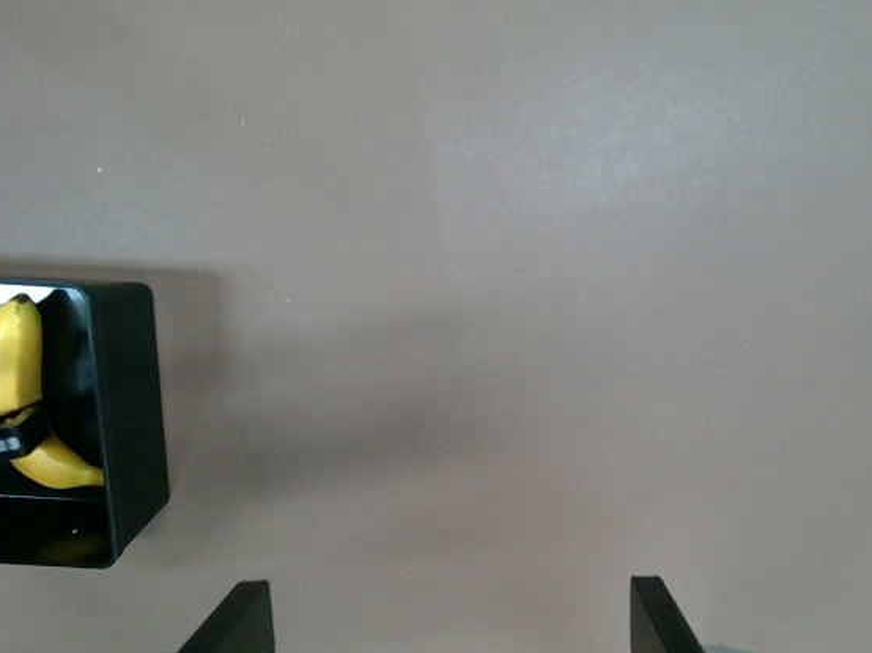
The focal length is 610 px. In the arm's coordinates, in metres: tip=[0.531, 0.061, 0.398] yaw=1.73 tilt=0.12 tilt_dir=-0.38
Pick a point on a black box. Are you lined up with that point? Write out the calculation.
Black box: pixel (101, 361)
Going straight down, the gripper lands at: (502, 338)
Offset right in the image ≈ -0.314 m
Offset up in the image ≈ 0.001 m
Image right, in the arm's axes = (cos(yaw), sin(yaw)) = (cos(1.73), sin(1.73)) = (-0.159, 0.987)
Image up, in the arm's axes = (-sin(yaw), cos(yaw)) = (-0.987, -0.159)
Move = offset right × image right + offset up × image up = -0.314 × (-0.159, 0.987) + 0.001 × (-0.987, -0.159) = (0.049, -0.310) m
New position = tip + move = (0.531, 0.061) + (0.049, -0.310) = (0.580, -0.249) m
Distance to move = √(0.049² + (-0.310)²) = 0.314 m
Lined up (within 0.02 m)? 0.314 ≥ 0.02, so no
